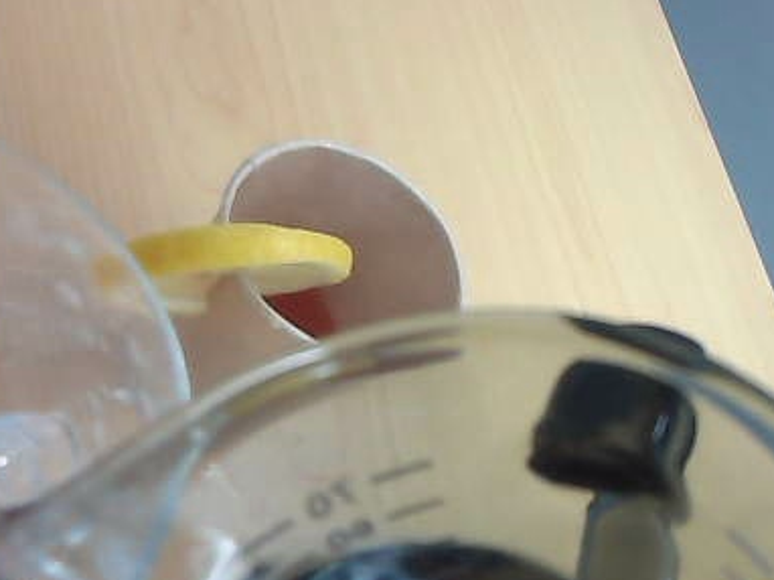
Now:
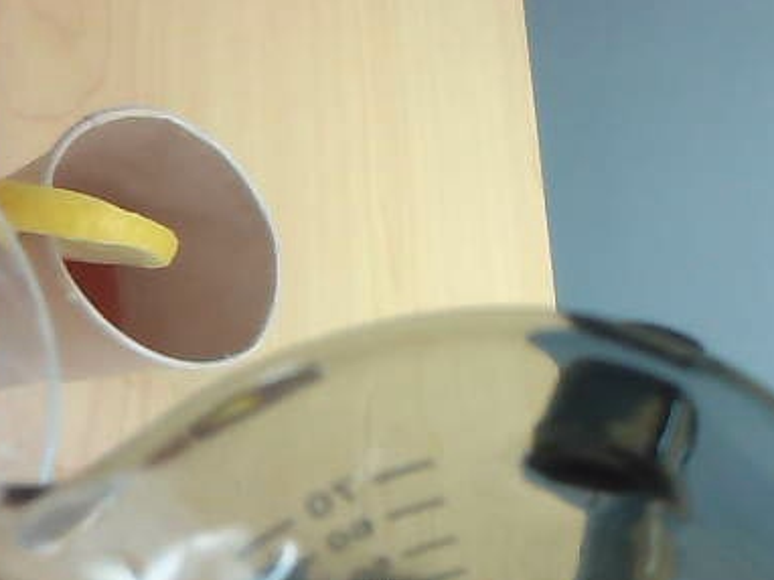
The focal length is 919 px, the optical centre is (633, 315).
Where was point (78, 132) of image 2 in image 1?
[243, 174]
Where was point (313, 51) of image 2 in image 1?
[450, 57]
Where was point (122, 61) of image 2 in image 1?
[285, 116]
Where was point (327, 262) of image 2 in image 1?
[515, 250]
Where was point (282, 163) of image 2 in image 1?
[450, 169]
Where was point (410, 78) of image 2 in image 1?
[547, 55]
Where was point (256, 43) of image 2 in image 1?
[397, 65]
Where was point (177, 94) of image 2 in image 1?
[340, 132]
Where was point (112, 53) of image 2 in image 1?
[275, 111]
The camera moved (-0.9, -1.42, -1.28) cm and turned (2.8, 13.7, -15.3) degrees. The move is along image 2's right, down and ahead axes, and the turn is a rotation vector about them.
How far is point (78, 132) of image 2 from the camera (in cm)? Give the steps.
Match in image 1: (243, 174)
Lens distortion: small
Corrected for the turn = (243, 174) rotated by (-2.8, -13.7, 15.3) degrees = (12, 61)
Shift in y = 61 - 132 = -71 px
Pixels from centre = 61 - 315 = -254 px
Depth = (focal length × move down - pixels from centre × move ahead) / shift = (919 × (-1.42) - (-254) × (-1.28)) / (-71) = (-1304.98 - 325.12) / (-71) = -1630.1 / (-71) = 23.0 cm
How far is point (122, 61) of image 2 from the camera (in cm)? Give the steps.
Match in image 1: (285, 116)
Lens distortion: small
Corrected for the turn = (285, 116) rotated by (-2.8, -13.7, 15.3) degrees = (83, 16)
Shift in y = 16 - 61 = -45 px
Pixels from centre = 16 - 315 = -299 px
Depth = (focal length × move down - pixels from centre × move ahead) / shift = (919 × (-1.42) - (-299) × (-1.28)) / (-45) = (-1304.98 - 382.72) / (-45) = -1687.7 / (-45) = 37.5 cm
